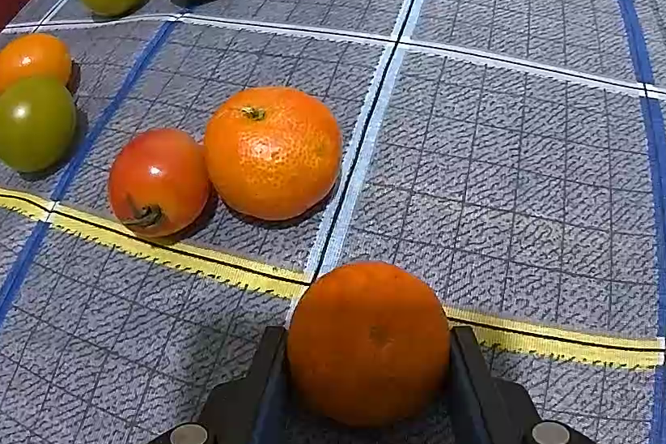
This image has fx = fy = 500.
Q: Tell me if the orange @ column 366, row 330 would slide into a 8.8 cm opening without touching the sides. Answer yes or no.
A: Yes
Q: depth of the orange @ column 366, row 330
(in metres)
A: 0.102 m
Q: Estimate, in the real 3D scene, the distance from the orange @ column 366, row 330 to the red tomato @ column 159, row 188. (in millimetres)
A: 71 mm
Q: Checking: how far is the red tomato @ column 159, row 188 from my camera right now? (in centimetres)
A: 13.0 cm
